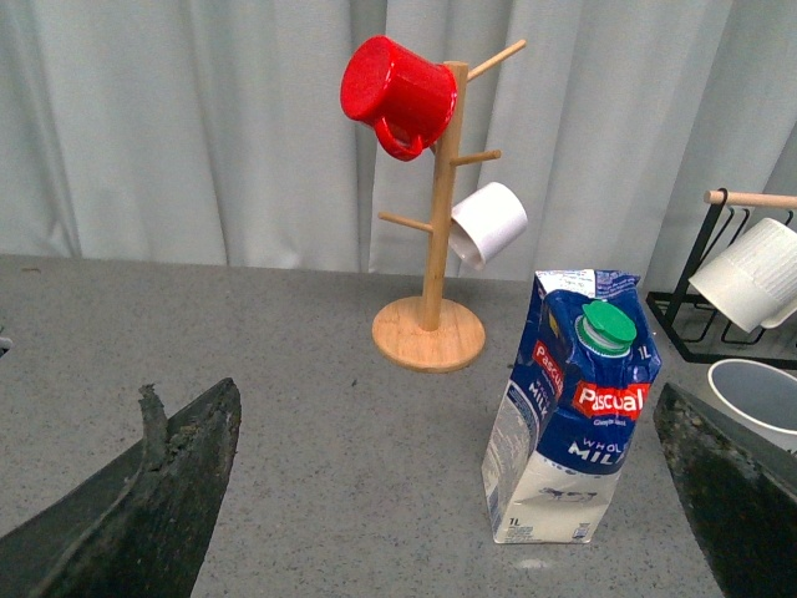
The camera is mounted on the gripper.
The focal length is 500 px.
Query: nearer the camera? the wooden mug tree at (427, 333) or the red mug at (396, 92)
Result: the red mug
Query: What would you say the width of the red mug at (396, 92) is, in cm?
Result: 9.3 cm
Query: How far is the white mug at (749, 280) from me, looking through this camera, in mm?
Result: 505 mm
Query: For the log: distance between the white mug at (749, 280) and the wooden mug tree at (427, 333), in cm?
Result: 33.7 cm
